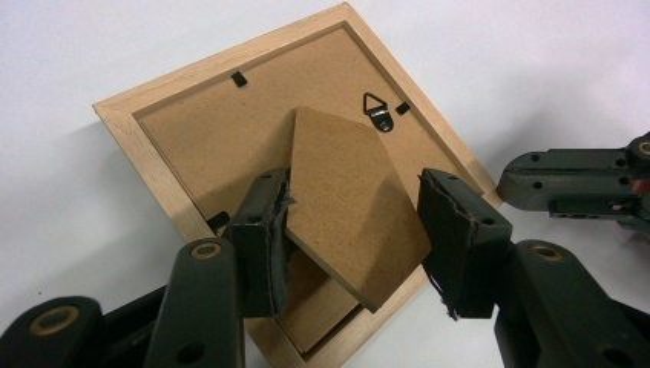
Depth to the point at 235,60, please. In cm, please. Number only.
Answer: 12.9
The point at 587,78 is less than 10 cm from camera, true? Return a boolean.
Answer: false
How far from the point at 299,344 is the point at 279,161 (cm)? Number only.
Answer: 6.0
